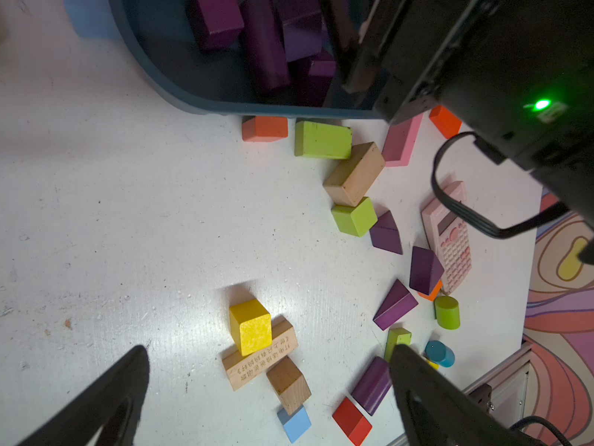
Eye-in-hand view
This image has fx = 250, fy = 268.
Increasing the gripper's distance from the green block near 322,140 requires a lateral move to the left.
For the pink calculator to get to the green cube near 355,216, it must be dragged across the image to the left.
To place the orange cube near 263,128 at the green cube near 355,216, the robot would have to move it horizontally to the right in the image.
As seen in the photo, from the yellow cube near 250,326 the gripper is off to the right.
